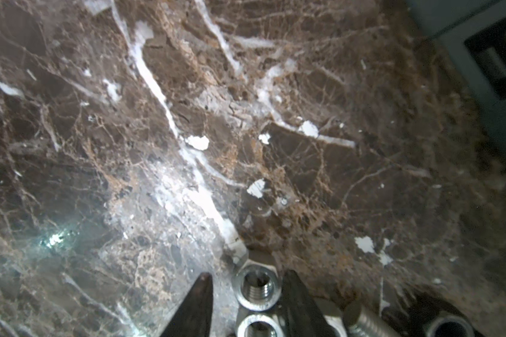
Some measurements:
**Report the distance the round silver nut located at x=255, y=282 lies ahead of the fingertips along the gripper's heading.**
1.1 cm ahead.

**How far do the fingertips need to slide left or right to match up with the round silver nut located at x=255, y=282?**
It's 0.5 cm to the right.

